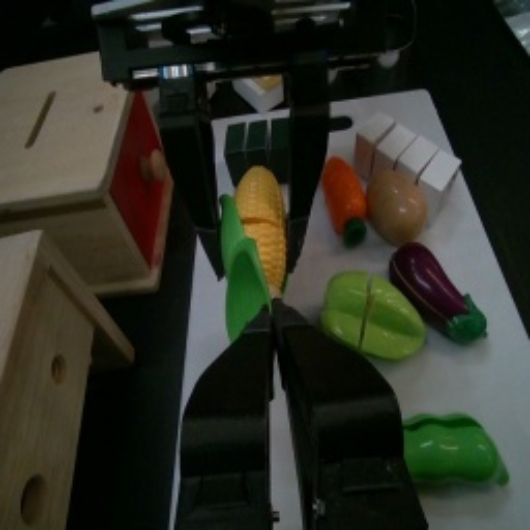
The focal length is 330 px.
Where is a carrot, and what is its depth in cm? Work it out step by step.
Location: (344, 197)
Endpoints: (328, 204), (362, 197)
Span in the image = √((362 - 328)² + (204 - 197)²) = 35 px
Actual span ≈ 2.9 cm
Distance from the camera = focal length × actual span / span in the image = 330 × 2.9 / 35 = 27.3 cm
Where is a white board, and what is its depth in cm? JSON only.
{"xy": [475, 245], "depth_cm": 26.2}
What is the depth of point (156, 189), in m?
0.319
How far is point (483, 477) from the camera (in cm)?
17.8
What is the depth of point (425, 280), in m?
0.227
